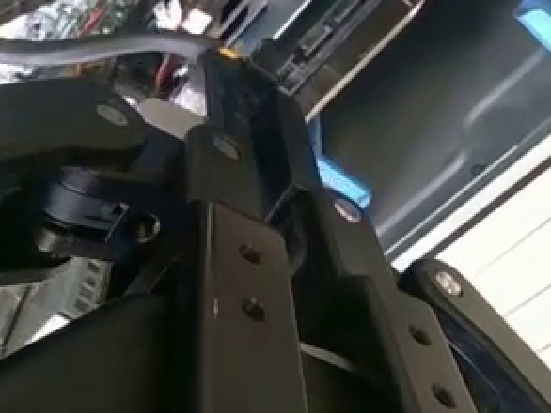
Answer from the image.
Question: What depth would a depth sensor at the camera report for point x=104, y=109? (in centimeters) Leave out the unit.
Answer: 10.8

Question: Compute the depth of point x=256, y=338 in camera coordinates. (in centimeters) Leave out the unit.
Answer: 8.2

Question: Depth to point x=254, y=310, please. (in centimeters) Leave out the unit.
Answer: 8.7

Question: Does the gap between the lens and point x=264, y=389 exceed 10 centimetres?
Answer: no

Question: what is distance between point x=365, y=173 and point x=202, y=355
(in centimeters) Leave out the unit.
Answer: 19.9

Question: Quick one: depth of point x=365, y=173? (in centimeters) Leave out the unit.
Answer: 26.9

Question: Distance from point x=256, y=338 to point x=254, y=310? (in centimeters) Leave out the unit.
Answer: 0.6

